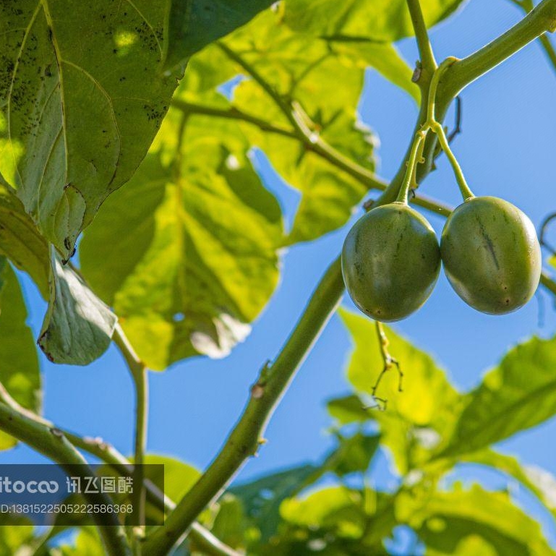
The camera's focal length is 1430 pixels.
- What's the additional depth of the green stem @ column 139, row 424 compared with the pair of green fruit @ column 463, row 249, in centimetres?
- The green stem @ column 139, row 424 sits 15.6 cm further back.
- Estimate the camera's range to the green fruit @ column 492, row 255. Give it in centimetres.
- It's roughly 62.4 cm from the lens.
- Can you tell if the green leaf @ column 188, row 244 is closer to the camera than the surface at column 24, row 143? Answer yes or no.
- no
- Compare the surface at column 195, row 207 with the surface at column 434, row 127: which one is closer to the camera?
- That would be the surface at column 434, row 127.
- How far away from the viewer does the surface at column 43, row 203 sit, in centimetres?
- Approximately 60.4 cm.
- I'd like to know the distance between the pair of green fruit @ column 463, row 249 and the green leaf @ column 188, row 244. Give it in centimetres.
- It's about 39.3 cm.
